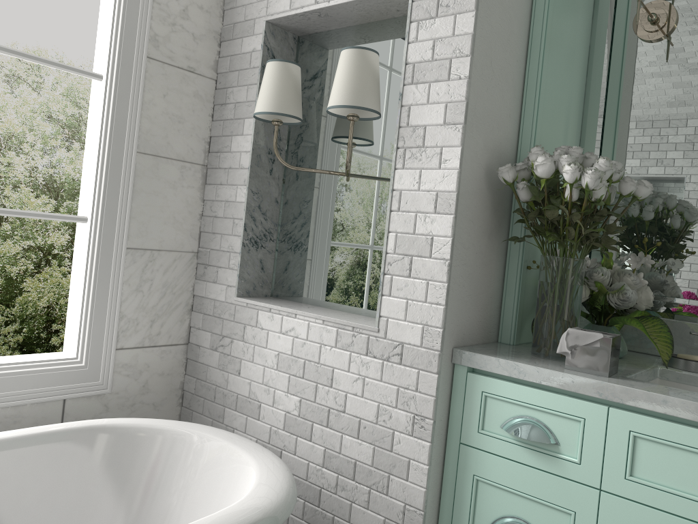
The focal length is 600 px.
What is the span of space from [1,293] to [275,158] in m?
5.63

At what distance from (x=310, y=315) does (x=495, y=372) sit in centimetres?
68

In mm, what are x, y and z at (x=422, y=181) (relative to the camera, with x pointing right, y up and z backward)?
(224, 167, -1845)

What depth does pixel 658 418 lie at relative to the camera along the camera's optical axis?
4.80ft

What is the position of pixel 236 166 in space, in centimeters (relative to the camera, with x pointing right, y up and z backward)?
(-45, 28, -242)

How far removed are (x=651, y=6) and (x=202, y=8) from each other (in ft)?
5.65

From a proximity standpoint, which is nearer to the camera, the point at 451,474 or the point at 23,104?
the point at 451,474

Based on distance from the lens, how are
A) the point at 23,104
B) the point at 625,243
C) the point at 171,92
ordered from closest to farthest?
the point at 625,243
the point at 171,92
the point at 23,104

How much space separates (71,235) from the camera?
7.26m

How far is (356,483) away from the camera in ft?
6.32

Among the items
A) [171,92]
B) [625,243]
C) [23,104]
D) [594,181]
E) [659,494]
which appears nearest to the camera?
[659,494]

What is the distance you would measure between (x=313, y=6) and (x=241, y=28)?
408 mm

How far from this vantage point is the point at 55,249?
713cm

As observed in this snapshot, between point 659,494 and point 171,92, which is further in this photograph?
point 171,92

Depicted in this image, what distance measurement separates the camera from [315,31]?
2.42m

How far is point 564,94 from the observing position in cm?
218

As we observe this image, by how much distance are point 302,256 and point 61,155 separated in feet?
18.9

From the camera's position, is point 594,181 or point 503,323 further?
point 503,323

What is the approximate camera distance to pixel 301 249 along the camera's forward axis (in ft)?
7.90

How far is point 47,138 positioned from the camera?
696 cm

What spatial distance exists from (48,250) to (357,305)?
602 centimetres

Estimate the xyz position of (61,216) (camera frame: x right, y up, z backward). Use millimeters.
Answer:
(-1011, 70, -2125)

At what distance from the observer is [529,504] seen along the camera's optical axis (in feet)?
5.39
